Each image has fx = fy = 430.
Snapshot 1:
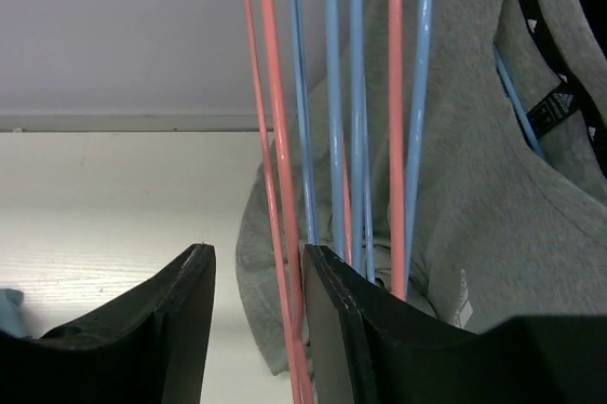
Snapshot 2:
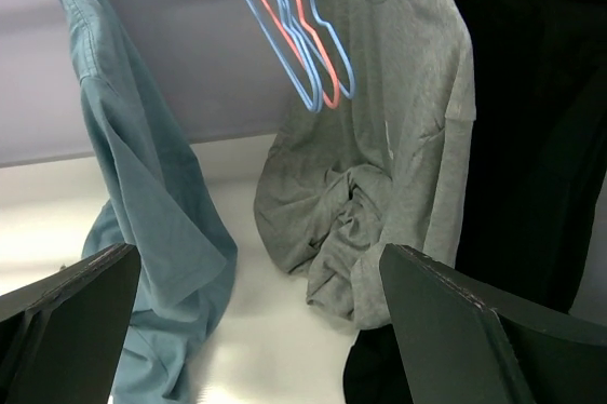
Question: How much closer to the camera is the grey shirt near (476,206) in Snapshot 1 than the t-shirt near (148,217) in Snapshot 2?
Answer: 6.2cm

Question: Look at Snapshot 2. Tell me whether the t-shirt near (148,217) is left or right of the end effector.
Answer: left

